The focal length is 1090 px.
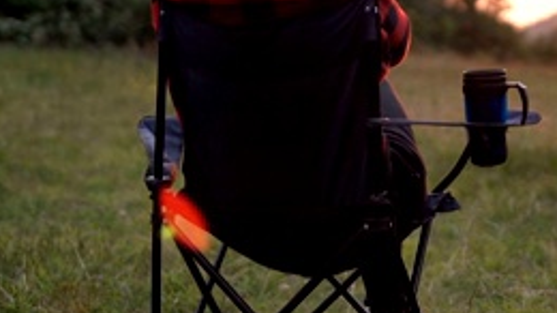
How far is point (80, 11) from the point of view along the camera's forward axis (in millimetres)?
13699

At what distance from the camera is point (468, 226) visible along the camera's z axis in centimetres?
533

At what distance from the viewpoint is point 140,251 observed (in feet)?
15.7

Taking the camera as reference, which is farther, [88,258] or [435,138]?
[435,138]

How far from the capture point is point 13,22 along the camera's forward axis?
1352 centimetres

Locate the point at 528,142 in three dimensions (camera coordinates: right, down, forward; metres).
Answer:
(1.70, -0.09, 7.32)

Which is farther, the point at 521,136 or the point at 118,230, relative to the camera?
the point at 521,136

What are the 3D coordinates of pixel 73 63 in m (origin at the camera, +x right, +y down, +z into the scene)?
(-2.12, -0.98, 11.52)

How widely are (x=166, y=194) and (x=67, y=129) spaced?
5239 millimetres

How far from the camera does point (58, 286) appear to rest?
13.4 ft

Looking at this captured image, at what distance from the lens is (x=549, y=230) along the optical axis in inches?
205

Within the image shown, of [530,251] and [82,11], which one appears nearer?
[530,251]

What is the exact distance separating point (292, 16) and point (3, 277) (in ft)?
6.77

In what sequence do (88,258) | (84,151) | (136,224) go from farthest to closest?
(84,151), (136,224), (88,258)

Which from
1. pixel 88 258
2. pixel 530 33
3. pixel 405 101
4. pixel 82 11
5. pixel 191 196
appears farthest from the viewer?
pixel 530 33

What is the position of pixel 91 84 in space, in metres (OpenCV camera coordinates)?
(-1.70, -0.66, 10.13)

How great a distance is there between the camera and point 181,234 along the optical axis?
2825 millimetres

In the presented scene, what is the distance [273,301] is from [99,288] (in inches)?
26.0

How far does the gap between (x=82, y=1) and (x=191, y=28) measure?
11.4m

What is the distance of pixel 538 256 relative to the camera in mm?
4749

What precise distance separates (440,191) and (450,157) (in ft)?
13.4

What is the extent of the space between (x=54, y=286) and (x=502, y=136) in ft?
6.60

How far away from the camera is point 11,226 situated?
514 centimetres
